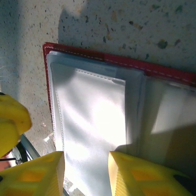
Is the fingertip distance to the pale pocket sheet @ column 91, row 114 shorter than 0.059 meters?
Yes

